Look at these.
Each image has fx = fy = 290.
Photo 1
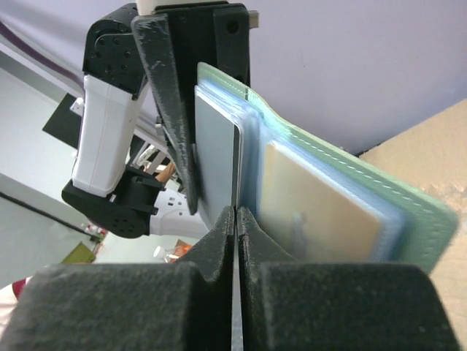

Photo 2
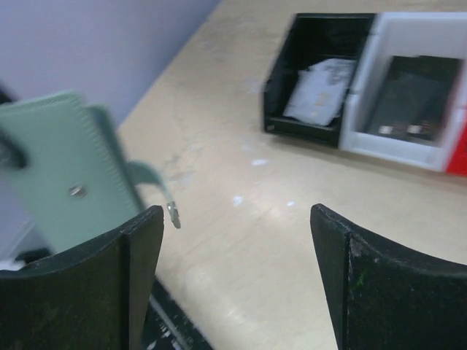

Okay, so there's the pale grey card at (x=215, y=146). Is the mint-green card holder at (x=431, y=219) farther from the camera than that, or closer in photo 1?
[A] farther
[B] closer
[B] closer
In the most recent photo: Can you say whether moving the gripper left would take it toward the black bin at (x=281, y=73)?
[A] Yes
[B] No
[B] No
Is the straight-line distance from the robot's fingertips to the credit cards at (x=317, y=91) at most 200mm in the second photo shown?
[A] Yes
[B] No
[B] No
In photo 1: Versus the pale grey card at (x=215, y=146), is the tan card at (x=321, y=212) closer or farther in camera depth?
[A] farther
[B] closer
[B] closer
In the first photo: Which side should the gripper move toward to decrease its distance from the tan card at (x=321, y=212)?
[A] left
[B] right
[B] right
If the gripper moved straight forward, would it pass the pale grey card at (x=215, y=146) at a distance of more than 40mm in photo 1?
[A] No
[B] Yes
[A] No
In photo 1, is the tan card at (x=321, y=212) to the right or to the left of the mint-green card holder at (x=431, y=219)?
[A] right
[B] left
[B] left
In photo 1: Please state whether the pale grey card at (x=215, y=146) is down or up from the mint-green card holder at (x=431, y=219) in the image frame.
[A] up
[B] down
[A] up
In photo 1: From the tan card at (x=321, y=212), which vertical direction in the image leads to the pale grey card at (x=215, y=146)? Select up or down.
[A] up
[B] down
[A] up
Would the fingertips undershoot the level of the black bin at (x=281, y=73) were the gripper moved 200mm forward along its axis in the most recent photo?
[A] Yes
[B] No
[A] Yes
